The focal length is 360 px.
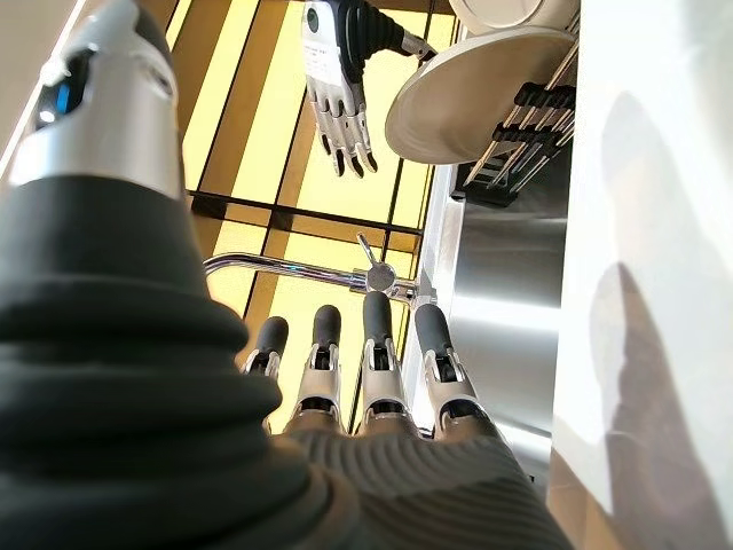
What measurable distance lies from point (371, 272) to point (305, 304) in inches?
6.10

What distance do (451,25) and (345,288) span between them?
59.6 cm

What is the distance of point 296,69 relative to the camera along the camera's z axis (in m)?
0.839

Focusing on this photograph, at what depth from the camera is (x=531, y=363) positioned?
424mm

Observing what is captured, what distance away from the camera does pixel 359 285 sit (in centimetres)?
59.4

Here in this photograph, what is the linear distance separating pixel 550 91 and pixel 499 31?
8.2 cm

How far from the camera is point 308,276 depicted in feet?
1.998

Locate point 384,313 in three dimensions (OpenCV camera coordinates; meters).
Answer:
(0.017, 0.023, 0.142)

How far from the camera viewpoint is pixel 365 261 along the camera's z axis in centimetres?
64.7

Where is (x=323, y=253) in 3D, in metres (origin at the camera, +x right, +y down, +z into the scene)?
(-0.032, -0.004, 0.670)

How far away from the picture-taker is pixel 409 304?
0.576m

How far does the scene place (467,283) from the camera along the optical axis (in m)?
0.461

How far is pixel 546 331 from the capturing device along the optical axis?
0.431 meters

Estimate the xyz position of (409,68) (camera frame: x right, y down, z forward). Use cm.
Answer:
(14.0, -38.1, 73.9)

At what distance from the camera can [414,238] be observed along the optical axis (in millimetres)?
632
